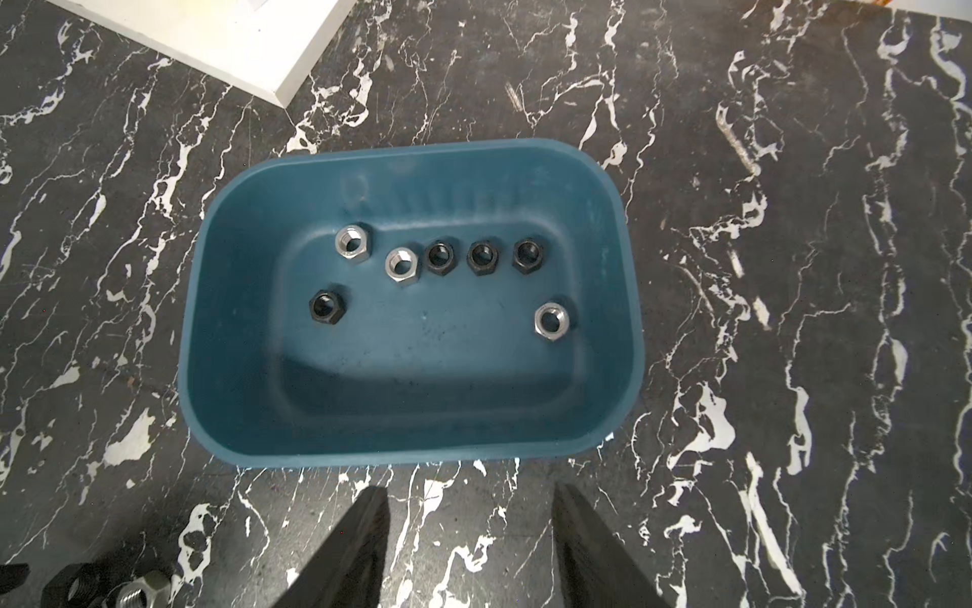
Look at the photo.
### In the end effector frame, what up/down move lines me up with the silver nut at 352,245?
1.1 centimeters up

### Estimate how much forward motion is left before the fingertips draw even with the small dark hex nut at 329,309.
approximately 15.8 centimeters

### Tell me if the tool tip is pointed at the small dark hex nut at 329,309 with no more than 4.8 centimeters of miss. Return a boolean.
false

### Test item: indicate whether the silver nut at 352,245 is located left or right of the gripper.
left

### how much further forward from the gripper tips to the silver nut at 352,245
approximately 19.0 centimeters

